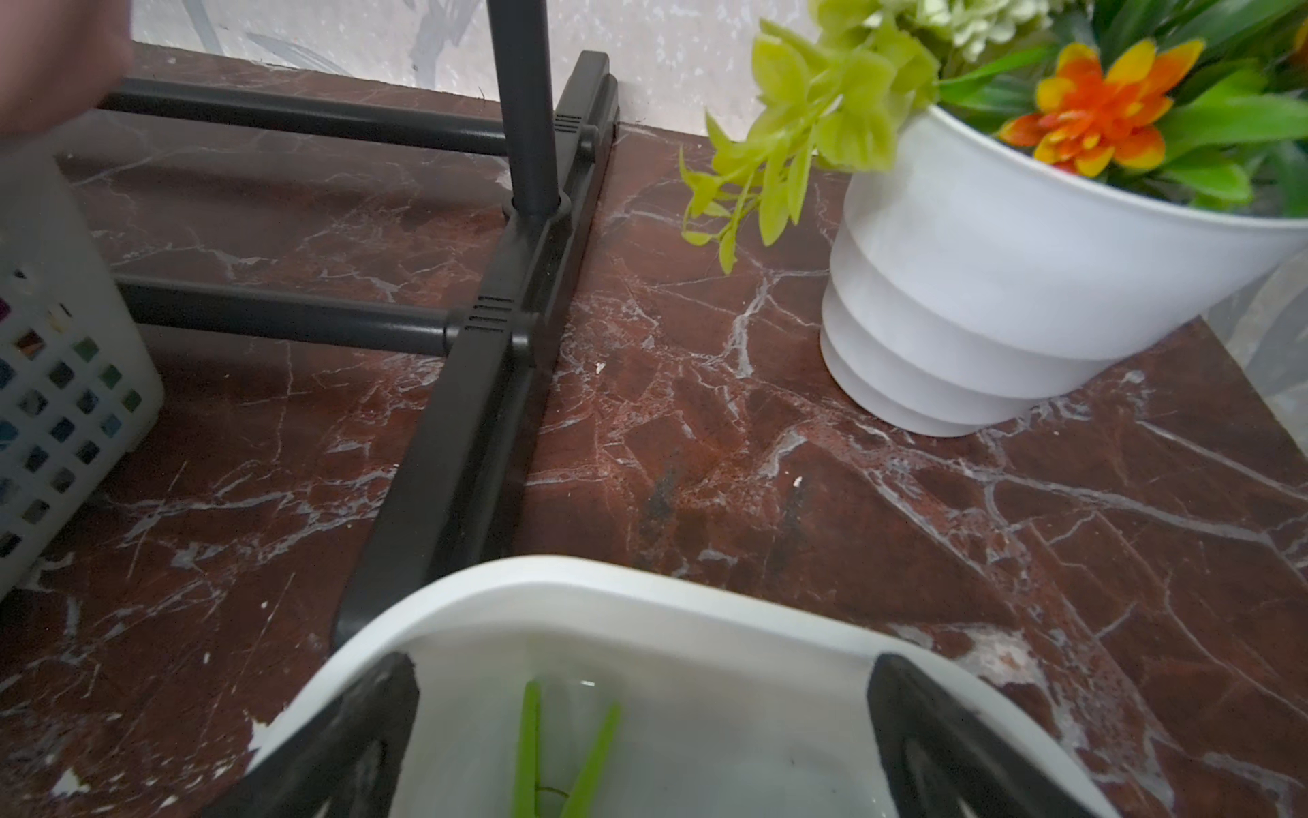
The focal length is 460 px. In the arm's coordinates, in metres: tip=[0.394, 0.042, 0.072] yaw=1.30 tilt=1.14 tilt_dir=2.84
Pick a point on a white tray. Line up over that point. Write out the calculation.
White tray: at (637, 589)
Where the gripper would land: (631, 713)
Error right in the picture ≈ -0.001 m
Error up in the picture ≈ 0.015 m
Picture right, in the arm's axes = (cos(yaw), sin(yaw)) = (cos(1.30), sin(1.30)) = (0.267, 0.964)
Picture up, in the arm's axes = (-sin(yaw), cos(yaw)) = (-0.964, 0.267)
Move = error right * picture right + error up * picture up = -0.001 * (0.267, 0.964) + 0.015 * (-0.964, 0.267) = (-0.015, 0.003) m
New position = tip + move = (0.394, 0.042) + (-0.015, 0.003) = (0.379, 0.045) m
Distance to move = sqrt((-0.015)^2 + 0.003^2) = 0.015 m
Lined up already (within 0.02 m)? 0.015 < 0.02, so yes
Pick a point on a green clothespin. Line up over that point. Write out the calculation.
Green clothespin: at (528, 757)
Where the gripper would land: (631, 713)
Error right in the picture ≈ -0.028 m
Error up in the picture ≈ -0.010 m
Picture right, in the arm's axes = (cos(yaw), sin(yaw)) = (cos(1.30), sin(1.30)) = (0.267, 0.964)
Picture up, in the arm's axes = (-sin(yaw), cos(yaw)) = (-0.964, 0.267)
Move = error right * picture right + error up * picture up = -0.028 * (0.267, 0.964) + (-0.010) * (-0.964, 0.267) = (0.002, -0.030) m
New position = tip + move = (0.394, 0.042) + (0.002, -0.030) = (0.396, 0.012) m
Distance to move = sqrt(0.002^2 + (-0.030)^2) = 0.030 m
Lined up already (within 0.02 m)? 0.030 >= 0.02, so no
